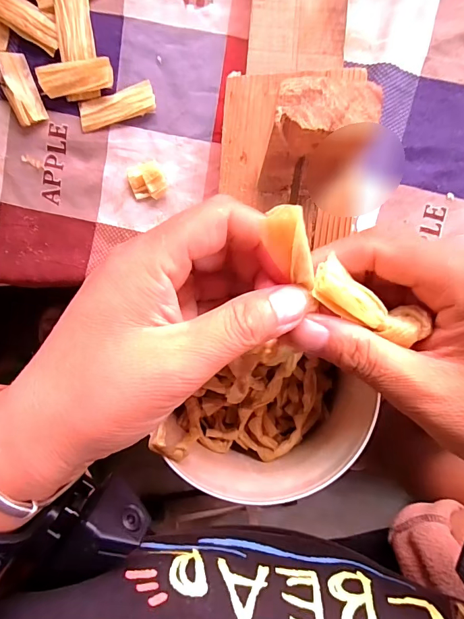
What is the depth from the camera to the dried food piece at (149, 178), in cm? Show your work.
Edges: (127, 180), (167, 180)
True size across the line of sight ~ 2.9 cm
Apparent size = 167 - 127 = 40 px
Focal length ~ 390 px
Depth = focal length * true size / apparent size = 390 * 2.9 / 40 = 28.3 cm
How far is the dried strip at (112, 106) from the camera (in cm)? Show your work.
Edges: (80, 121), (154, 95)
True size across the line of sight ~ 5.8 cm
Apparent size = sqrt((154 - 80)**2 + (121 - 95)**2) = 78 px
Depth = focal length * true size / apparent size = 390 * 5.8 / 78 = 29.0 cm
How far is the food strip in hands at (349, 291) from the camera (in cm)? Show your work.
Edges: (265, 214), (418, 341)
True size across the line of sight ~ 7.8 cm
Apparent size = sqrt((418 - 265)**2 + (341 - 214)**2) = 199 px
Depth = focal length * true size / apparent size = 390 * 7.8 / 199 = 15.3 cm
